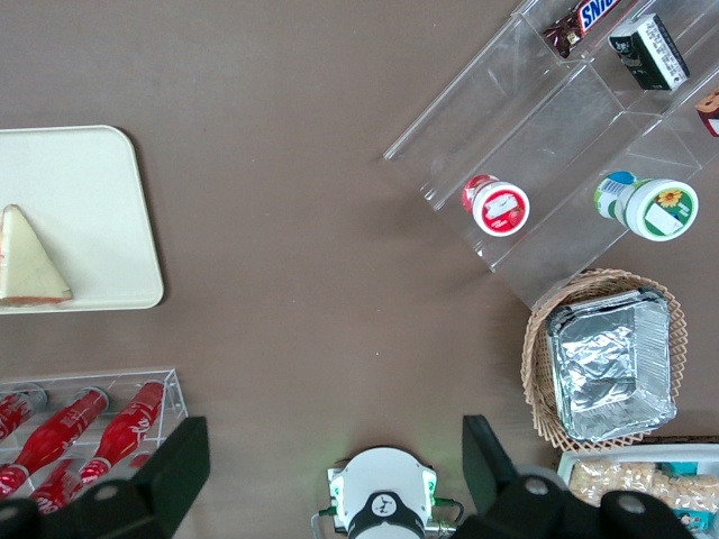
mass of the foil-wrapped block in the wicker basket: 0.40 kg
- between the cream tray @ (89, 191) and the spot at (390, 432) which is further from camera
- the spot at (390, 432)
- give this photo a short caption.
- robot gripper over a table of groceries
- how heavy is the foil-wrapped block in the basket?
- it's 0.40 kg.
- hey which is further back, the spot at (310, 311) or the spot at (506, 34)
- the spot at (310, 311)
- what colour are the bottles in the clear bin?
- they're red.
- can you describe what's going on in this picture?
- a brownish table is seen from above with several containers around its edges, including a pale tray with a wedge of what looks like cheese, a clear bin of bottles, a clear divided bin of small packaged items and a wicker basket holding a foil-wrapped block. a white robot part with a round logo sits at the bottom, between dark gripper fingers.
